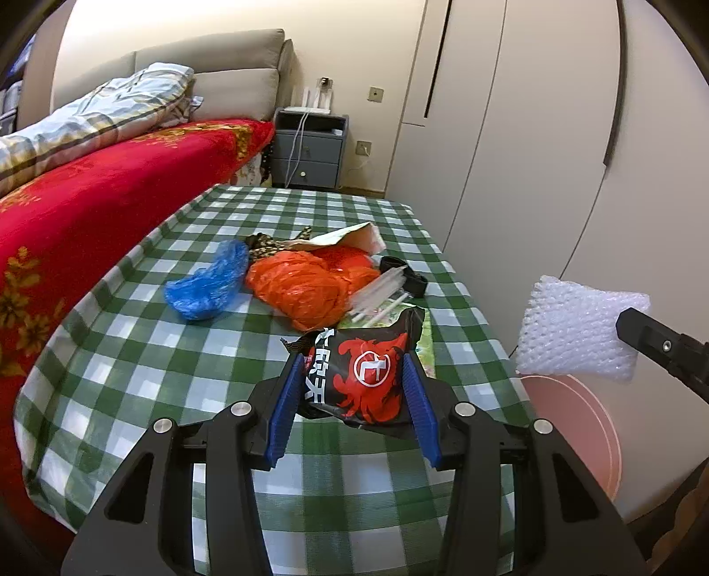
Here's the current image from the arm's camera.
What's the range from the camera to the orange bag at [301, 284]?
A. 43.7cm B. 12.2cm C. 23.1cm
C
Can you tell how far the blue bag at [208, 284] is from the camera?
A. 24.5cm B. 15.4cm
A
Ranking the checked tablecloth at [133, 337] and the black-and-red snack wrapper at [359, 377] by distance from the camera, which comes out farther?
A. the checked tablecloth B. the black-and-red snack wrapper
A
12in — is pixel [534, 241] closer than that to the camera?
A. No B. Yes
A
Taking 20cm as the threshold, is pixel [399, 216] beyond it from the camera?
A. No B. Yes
B
